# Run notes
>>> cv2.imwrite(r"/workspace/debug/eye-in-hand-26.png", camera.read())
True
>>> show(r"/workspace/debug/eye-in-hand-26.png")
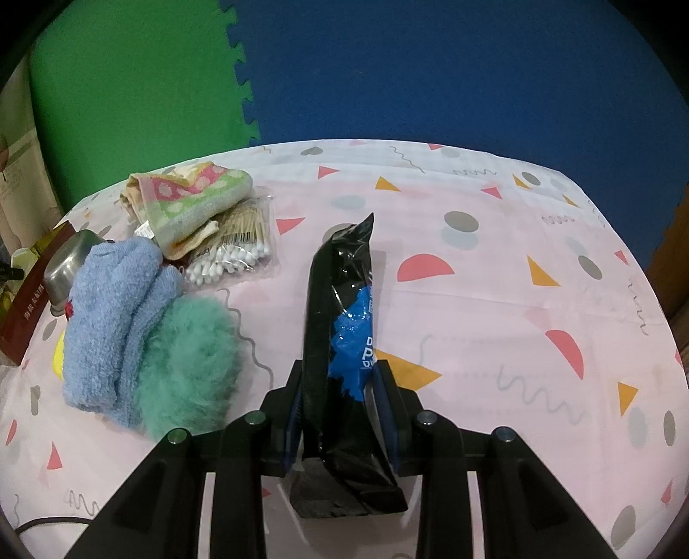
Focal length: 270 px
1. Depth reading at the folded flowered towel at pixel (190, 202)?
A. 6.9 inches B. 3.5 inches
A
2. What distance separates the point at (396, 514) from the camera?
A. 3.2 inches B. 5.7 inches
A
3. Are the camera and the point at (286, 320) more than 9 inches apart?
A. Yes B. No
B
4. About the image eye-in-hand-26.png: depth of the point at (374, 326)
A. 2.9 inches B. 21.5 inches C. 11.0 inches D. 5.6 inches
D
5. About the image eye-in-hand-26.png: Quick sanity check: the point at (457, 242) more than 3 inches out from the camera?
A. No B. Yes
B
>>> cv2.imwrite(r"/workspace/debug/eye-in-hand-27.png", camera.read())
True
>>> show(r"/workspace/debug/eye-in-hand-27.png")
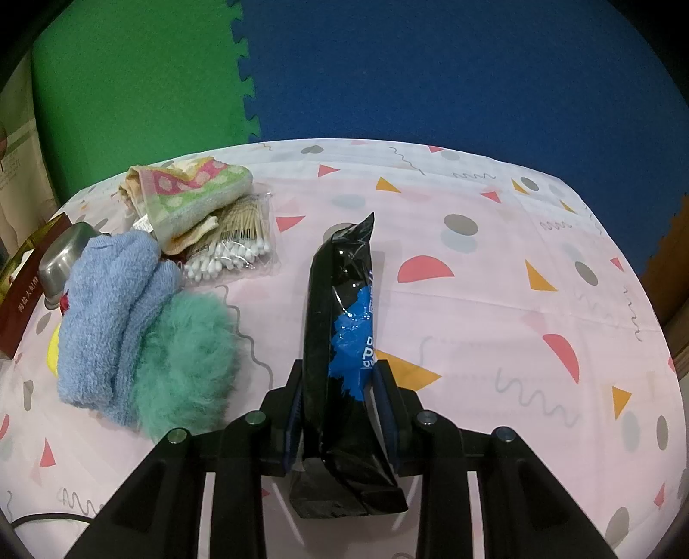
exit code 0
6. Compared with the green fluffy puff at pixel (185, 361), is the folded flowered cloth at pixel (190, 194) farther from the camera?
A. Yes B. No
A
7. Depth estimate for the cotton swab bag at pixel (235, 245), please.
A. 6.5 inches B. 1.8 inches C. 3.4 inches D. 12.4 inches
A
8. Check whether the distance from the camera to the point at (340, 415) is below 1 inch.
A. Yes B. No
B
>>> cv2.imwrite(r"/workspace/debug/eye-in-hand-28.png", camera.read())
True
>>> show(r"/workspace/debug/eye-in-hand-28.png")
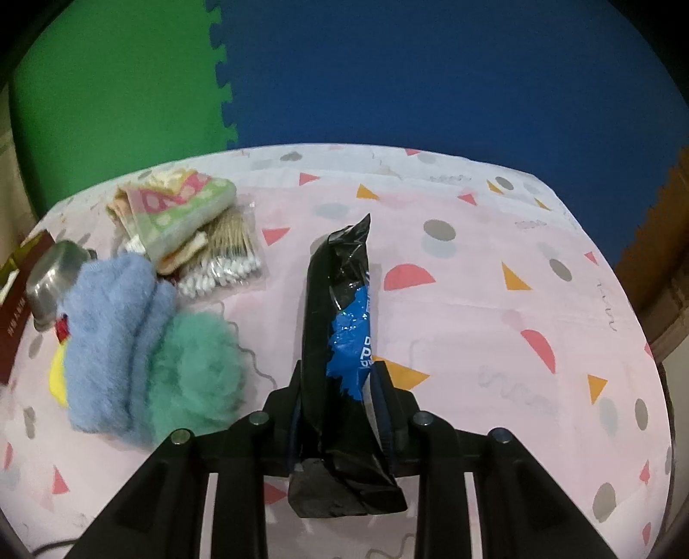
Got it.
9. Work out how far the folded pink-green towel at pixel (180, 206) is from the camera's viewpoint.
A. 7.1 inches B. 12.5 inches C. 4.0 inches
A
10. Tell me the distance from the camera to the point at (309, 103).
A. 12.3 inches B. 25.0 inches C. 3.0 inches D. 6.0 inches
A
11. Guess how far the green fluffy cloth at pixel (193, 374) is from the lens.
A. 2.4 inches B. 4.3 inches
B
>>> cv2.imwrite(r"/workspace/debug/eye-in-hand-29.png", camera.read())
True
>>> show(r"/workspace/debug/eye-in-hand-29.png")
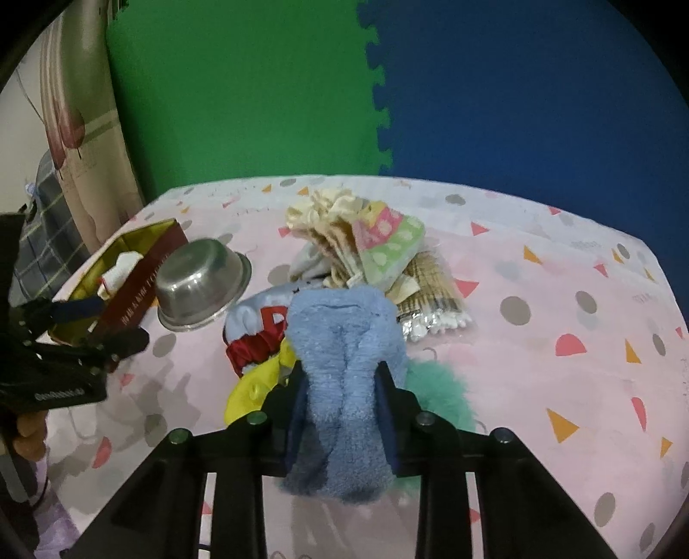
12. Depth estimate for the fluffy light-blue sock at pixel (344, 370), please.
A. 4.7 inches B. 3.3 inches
A
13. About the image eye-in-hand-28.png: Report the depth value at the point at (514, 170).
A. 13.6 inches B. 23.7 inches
A
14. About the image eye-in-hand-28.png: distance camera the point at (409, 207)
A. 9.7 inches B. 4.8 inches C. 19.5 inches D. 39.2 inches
A
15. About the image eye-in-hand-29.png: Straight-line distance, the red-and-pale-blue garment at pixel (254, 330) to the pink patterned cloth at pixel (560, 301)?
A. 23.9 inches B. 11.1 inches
B
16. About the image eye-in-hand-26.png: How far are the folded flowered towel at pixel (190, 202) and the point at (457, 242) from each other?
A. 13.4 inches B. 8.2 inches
B
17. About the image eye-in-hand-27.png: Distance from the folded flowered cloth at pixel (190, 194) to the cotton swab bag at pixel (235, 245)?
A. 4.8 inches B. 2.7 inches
B
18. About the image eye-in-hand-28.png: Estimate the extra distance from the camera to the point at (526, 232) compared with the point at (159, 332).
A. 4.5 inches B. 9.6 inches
A
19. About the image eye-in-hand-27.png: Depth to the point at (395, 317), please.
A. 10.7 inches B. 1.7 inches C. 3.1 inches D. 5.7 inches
D
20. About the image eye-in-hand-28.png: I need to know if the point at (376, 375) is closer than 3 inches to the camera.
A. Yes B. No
B
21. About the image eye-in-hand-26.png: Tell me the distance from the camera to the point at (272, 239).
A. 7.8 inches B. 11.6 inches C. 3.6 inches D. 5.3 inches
A
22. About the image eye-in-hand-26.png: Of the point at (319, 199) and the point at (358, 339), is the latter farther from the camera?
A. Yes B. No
B
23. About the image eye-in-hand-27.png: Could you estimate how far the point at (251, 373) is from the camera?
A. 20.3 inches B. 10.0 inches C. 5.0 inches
C
